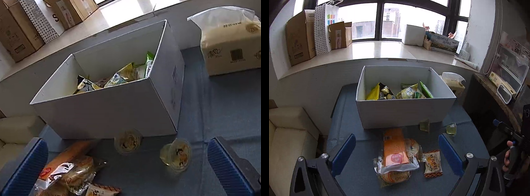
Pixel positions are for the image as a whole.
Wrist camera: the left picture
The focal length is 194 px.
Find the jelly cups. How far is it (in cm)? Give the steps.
Location: (127, 141)
Opposite edges: (115, 148), (141, 135)
Size in pixels = √((141 − 115)² + (148 − 135)²) = 29 px
True size ≈ 4.9 cm
Distance = focal length × true size ÷ size in pixels = 194 × 4.9 ÷ 29 = 32.8 cm
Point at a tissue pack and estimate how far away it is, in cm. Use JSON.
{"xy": [235, 45], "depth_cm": 30.3}
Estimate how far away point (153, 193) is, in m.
0.236
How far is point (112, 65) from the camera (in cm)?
50.8
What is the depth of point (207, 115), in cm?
30.0
